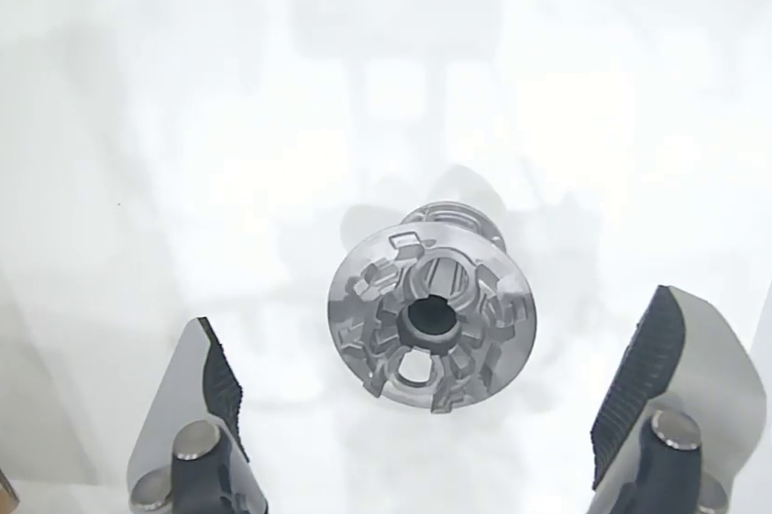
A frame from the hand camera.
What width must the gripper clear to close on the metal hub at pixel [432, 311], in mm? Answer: 52 mm.
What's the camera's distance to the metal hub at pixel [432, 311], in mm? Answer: 122 mm.
